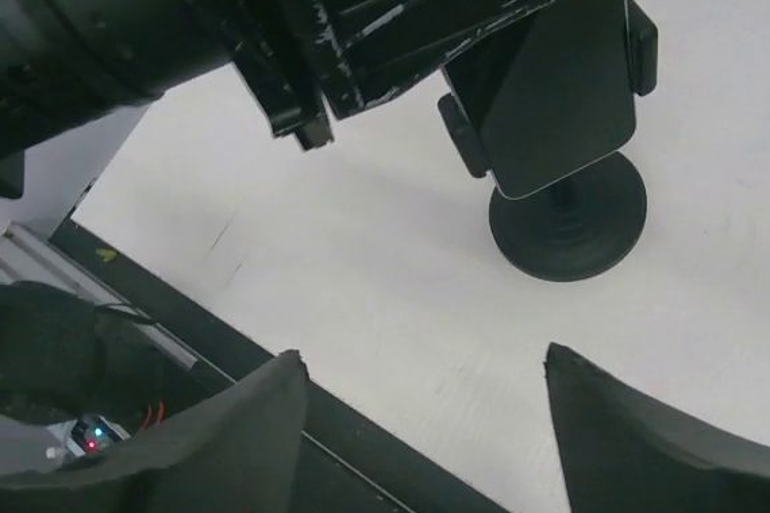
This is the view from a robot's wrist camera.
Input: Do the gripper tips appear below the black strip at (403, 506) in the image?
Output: No.
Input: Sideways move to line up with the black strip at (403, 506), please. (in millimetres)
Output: Estimate: 17 millimetres left.
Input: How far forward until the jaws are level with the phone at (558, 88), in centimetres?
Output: 12.9 centimetres ahead.
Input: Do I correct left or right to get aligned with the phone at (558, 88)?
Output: Right, I think.
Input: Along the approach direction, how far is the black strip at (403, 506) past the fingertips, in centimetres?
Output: It's 3.4 centimetres.
